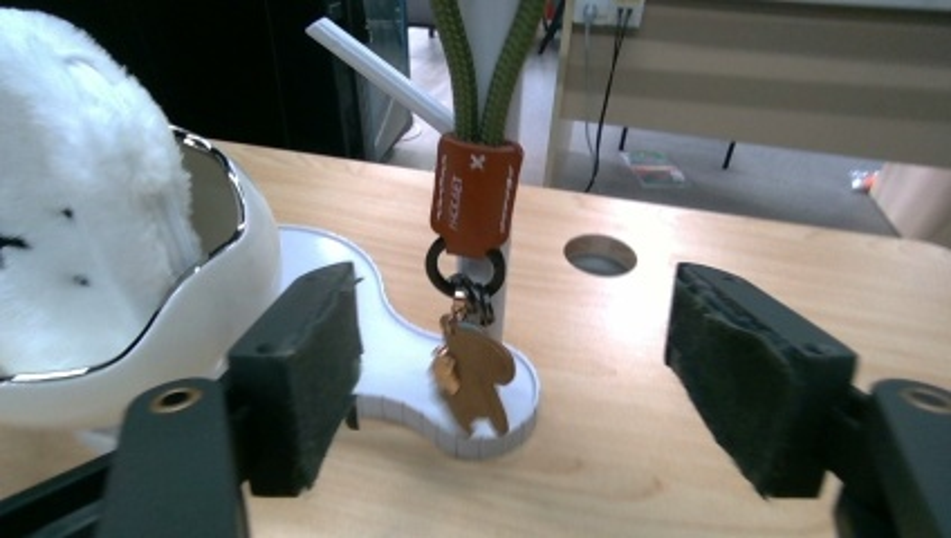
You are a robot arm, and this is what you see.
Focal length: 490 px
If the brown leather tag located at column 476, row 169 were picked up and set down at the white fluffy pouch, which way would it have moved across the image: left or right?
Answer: left
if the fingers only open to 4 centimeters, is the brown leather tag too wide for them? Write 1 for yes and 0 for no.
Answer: 0
